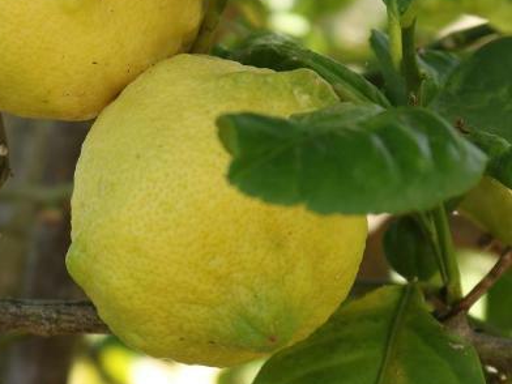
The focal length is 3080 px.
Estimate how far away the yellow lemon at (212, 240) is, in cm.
67.1
